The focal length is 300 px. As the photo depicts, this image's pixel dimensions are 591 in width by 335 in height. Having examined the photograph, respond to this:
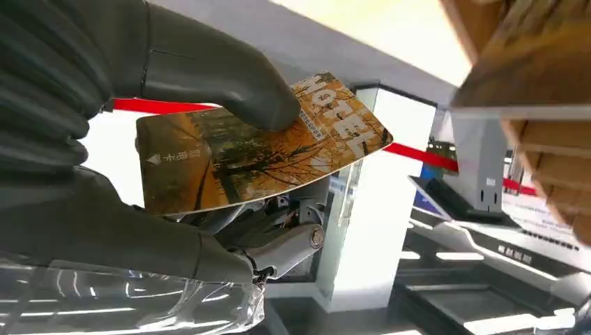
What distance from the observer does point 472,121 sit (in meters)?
1.288
